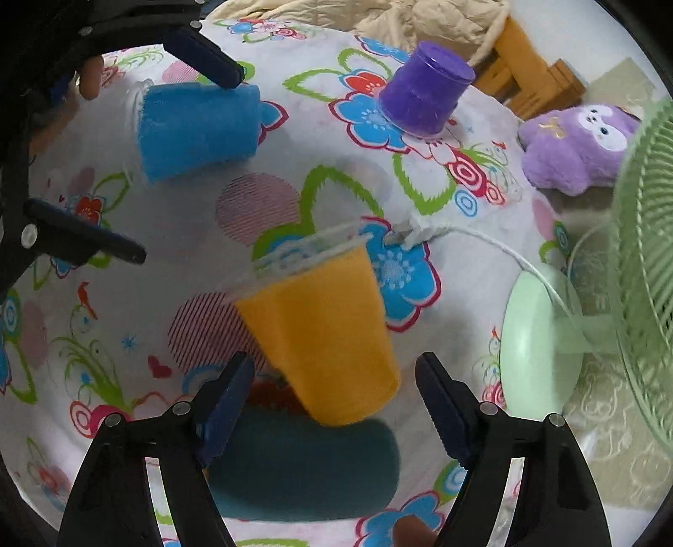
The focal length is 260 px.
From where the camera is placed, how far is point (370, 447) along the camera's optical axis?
0.359ft

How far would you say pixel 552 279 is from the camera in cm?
19.7

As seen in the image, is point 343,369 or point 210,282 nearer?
point 343,369

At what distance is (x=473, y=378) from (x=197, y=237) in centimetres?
22.8

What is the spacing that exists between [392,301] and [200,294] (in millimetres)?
124

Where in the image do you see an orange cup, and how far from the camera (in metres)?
[324, 333], 0.095 metres

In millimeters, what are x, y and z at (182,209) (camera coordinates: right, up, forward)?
(-102, 52, 146)

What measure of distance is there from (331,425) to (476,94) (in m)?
0.42

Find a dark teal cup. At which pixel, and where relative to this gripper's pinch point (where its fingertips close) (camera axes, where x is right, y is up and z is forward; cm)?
(303, 467), offset (-1.5, -4.4, -3.4)

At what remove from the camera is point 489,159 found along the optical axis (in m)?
0.23

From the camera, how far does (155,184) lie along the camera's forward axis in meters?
0.14

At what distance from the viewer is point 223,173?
15.6cm

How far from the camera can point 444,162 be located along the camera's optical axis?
0.20 metres

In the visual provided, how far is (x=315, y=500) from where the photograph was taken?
90 mm

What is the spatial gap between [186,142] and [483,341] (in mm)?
251

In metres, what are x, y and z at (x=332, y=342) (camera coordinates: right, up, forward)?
(-0.001, -0.021, 0.097)

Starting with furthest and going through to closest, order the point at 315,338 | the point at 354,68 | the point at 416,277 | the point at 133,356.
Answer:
the point at 354,68, the point at 416,277, the point at 133,356, the point at 315,338

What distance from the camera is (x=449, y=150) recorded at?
0.689 ft

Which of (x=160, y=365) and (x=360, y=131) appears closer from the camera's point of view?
(x=160, y=365)
